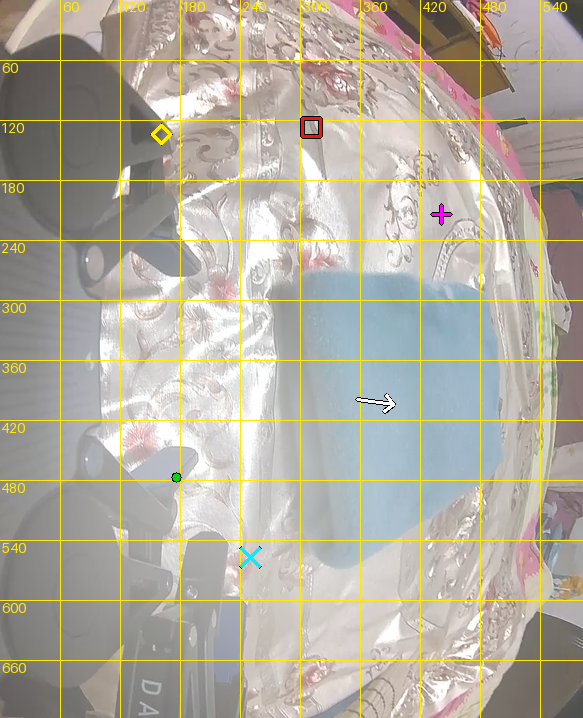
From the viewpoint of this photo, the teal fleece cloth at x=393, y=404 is 22 centimetres away.
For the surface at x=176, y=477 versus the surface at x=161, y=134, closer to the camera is the surface at x=161, y=134.
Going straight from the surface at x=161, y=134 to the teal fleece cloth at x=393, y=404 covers 20 centimetres.
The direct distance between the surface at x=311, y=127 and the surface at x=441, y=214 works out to 21 centimetres.
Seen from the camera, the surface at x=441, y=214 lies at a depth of 35 centimetres.
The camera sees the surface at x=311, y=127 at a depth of 24 centimetres.
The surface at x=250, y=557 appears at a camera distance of 20 centimetres.
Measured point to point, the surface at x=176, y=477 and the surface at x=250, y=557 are 12 centimetres apart.
